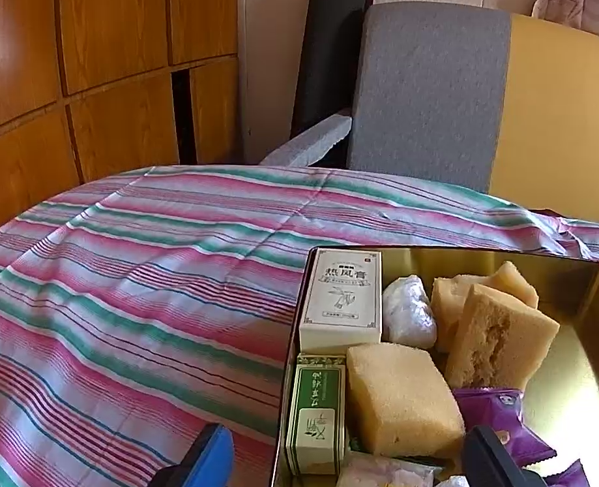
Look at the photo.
(1) camera to pixel (115, 447) distance pls
Round it.
Solution: 22 centimetres
(2) Tell me how far into the scene pixel (264, 419) sits, measured from the camera. Round it.
Solution: 24 centimetres
(3) Order pixel (254, 339) and pixel (152, 9) by distance to the camera: which is closest?
Solution: Pixel (254, 339)
(4) If you measured from the camera, would pixel (165, 50) or pixel (431, 396) be closer?
Solution: Pixel (431, 396)
(5) Quick one: depth of pixel (155, 77)? Round it.
Solution: 99 centimetres
(6) How far do you reckon pixel (254, 339) is from pixel (264, 419)? Round it.
Solution: 8 centimetres
(7) How far does pixel (115, 447) sit from pixel (431, 396)? Round it.
Solution: 21 centimetres
